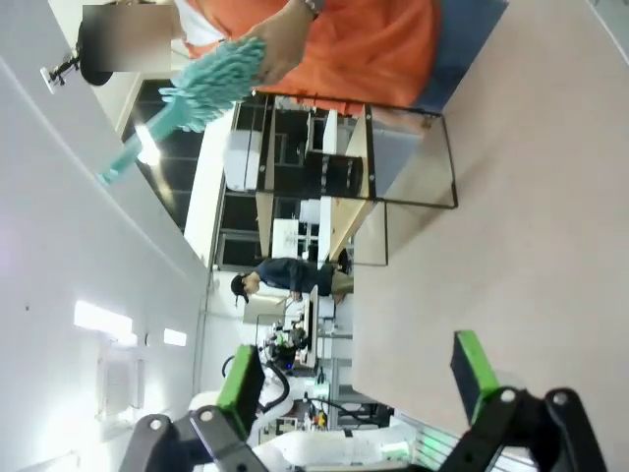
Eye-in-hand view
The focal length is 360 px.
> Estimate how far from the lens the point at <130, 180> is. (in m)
That's 3.286 metres.
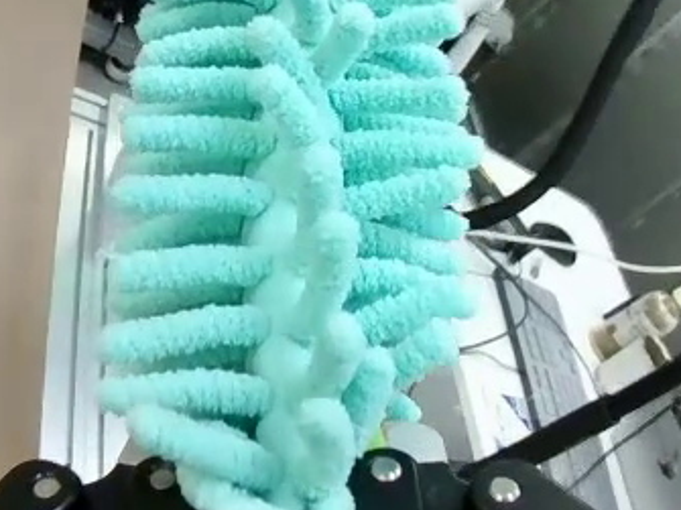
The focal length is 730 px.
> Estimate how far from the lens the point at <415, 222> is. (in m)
That's 0.131 metres.
